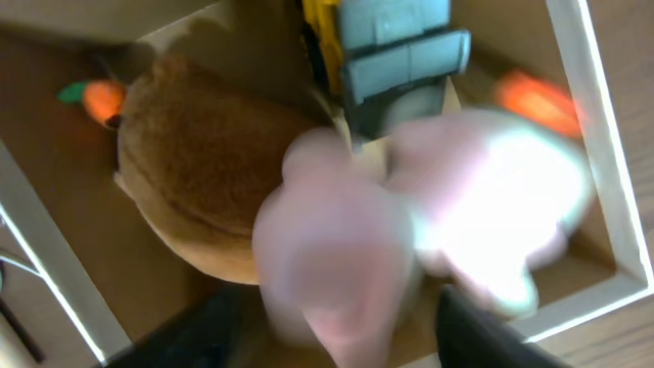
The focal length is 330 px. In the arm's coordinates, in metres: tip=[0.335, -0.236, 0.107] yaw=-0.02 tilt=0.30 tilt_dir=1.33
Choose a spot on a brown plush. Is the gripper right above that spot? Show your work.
Brown plush: at (205, 136)
Where the gripper would land: (316, 208)
Gap right in the image ≈ -0.044 m
Gap up in the image ≈ 0.046 m
Image right, in the arm's axes = (cos(yaw), sin(yaw)) = (cos(-0.02), sin(-0.02)) = (1.000, -0.020)
Image up, in the arm's axes = (-sin(yaw), cos(yaw)) = (0.020, 1.000)
Move = gap right · image right + gap up · image up = -0.044 · (1.000, -0.020) + 0.046 · (0.020, 1.000) = (-0.043, 0.047) m
Goal = tip + move = (0.335, -0.236) + (-0.043, 0.047) = (0.292, -0.189) m
Length of the move = √((-0.043)² + 0.047²) = 0.064 m
Lined up (within 0.02 m)? 0.064 ≥ 0.02, so no
